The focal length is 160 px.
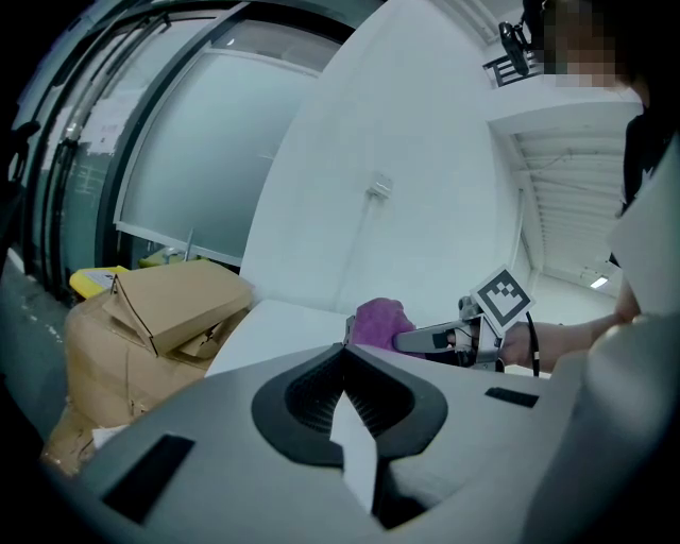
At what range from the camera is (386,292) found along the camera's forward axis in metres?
0.68

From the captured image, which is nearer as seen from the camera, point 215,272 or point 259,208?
point 215,272

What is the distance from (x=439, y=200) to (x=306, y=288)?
2.424 feet

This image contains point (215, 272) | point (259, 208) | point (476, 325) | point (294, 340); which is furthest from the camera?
point (259, 208)

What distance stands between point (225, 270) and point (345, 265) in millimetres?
393

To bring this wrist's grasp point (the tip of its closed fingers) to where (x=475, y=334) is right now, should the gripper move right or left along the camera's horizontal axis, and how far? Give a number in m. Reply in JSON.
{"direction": "right", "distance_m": 0.175}

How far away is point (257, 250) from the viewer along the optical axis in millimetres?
450

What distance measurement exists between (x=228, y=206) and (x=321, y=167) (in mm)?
518

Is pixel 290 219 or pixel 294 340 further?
pixel 290 219

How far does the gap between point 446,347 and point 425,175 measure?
732 mm

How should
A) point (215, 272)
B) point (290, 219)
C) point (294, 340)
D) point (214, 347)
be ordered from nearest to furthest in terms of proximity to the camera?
1. point (214, 347)
2. point (294, 340)
3. point (215, 272)
4. point (290, 219)

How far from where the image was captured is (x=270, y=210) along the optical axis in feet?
1.44

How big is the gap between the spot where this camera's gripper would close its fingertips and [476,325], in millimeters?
188

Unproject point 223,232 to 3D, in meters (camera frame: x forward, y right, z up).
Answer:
(0.675, -0.575, 0.190)

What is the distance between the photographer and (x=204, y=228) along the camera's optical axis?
63.6cm

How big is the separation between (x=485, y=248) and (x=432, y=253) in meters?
0.66

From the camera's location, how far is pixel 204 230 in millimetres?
638

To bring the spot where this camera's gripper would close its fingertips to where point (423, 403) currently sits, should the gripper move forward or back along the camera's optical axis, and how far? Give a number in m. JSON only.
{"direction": "back", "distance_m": 0.061}

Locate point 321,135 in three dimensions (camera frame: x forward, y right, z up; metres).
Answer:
(0.433, -0.064, 0.446)

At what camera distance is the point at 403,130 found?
53.0cm

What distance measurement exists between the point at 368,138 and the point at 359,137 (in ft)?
0.12

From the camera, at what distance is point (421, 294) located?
2.500ft

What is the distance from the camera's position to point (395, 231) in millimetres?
628

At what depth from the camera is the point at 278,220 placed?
1.494 ft

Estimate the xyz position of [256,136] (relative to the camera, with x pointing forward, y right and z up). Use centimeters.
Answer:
(61.2, -42.4, 67.8)

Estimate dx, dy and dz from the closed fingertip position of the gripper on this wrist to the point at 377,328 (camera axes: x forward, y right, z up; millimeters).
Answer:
(124, 48, -36)
